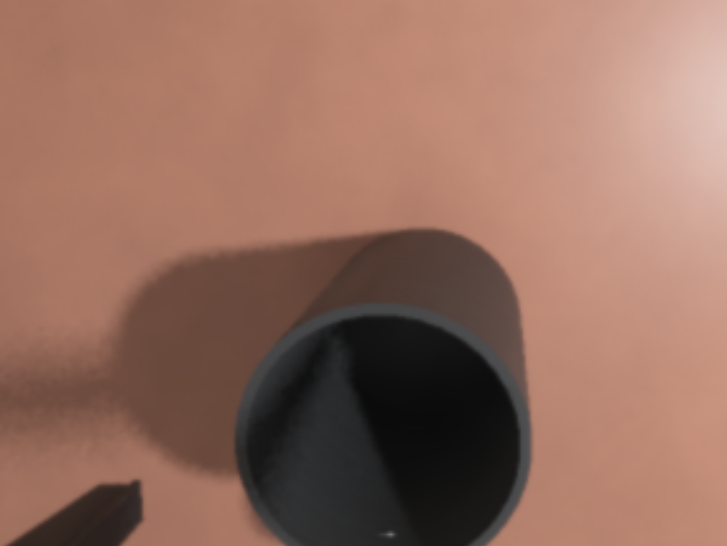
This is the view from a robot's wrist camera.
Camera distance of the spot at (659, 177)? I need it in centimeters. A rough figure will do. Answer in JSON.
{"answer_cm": 29}
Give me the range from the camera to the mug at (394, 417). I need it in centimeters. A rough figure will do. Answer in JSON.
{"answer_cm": 31}
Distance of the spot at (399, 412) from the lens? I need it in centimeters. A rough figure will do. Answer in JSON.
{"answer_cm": 32}
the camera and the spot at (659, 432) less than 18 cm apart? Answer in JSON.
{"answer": false}
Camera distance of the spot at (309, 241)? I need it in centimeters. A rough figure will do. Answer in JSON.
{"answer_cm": 32}
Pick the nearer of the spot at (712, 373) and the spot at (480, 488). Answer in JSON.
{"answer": "spot at (480, 488)"}
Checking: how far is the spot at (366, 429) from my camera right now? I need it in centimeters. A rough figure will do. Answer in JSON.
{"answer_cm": 29}
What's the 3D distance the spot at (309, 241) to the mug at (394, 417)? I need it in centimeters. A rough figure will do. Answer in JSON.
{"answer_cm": 8}
